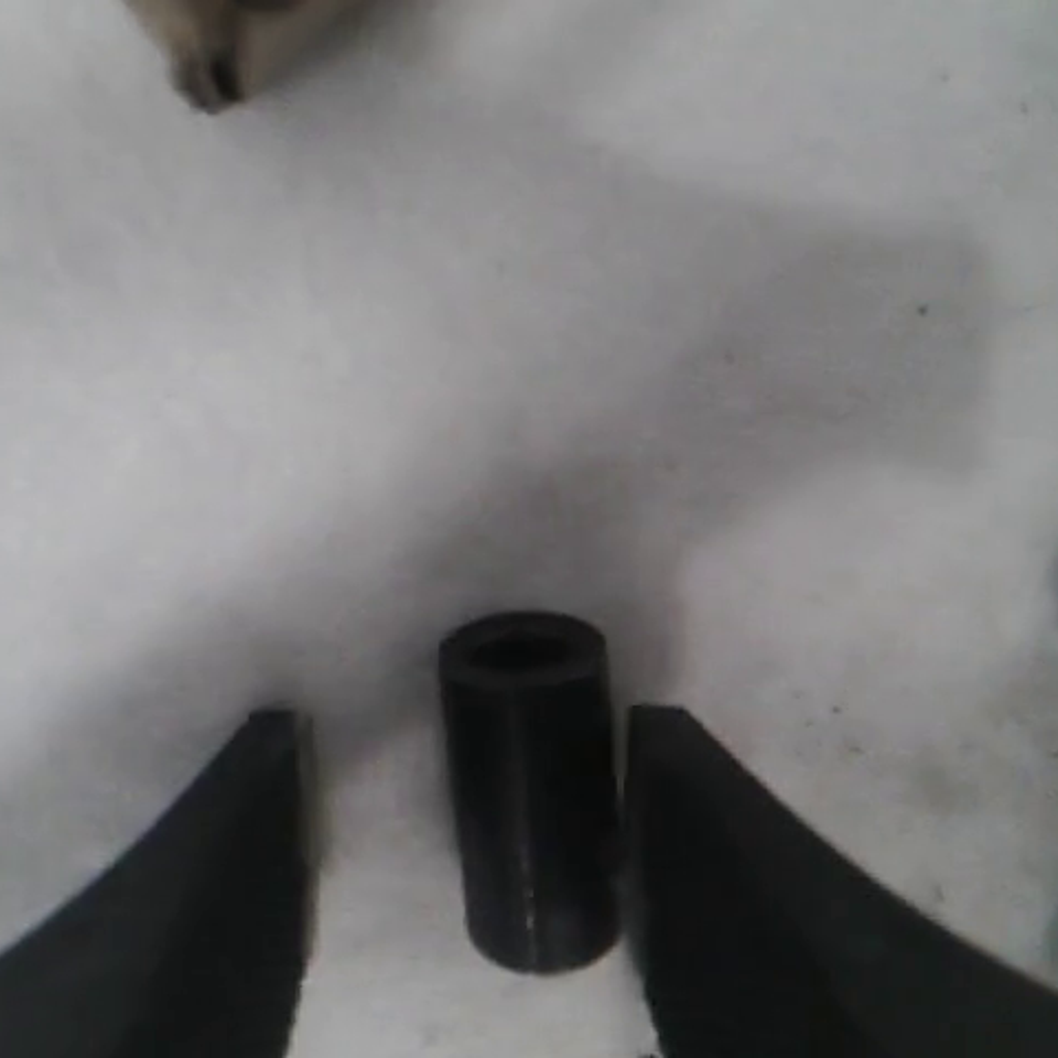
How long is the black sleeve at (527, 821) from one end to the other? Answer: 3.8 cm.
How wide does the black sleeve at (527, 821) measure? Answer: 1.7 cm.
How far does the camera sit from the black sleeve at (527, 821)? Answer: 11.1 cm.
